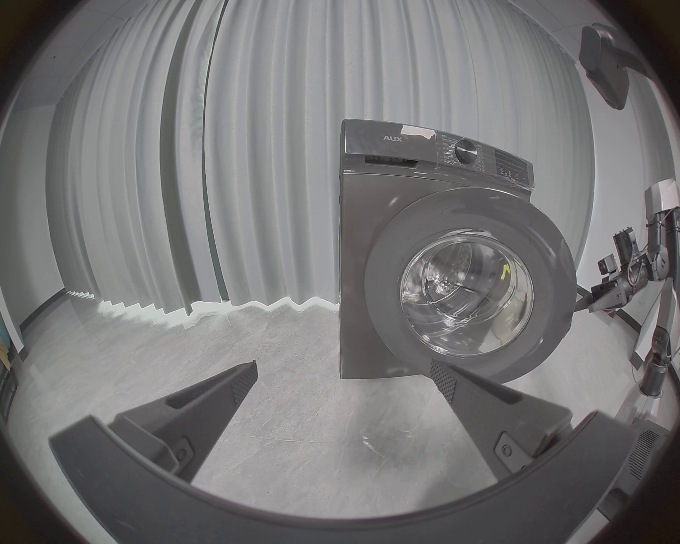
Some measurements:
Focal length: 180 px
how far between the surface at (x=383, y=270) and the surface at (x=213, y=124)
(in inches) about 42.0 inches
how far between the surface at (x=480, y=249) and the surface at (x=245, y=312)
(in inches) about 47.8 inches
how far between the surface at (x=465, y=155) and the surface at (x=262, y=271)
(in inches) about 39.7 inches
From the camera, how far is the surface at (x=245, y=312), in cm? about 107.2 centimeters
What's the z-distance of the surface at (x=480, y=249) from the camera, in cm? about 45.6 centimeters
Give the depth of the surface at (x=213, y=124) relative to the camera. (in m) about 0.651 meters
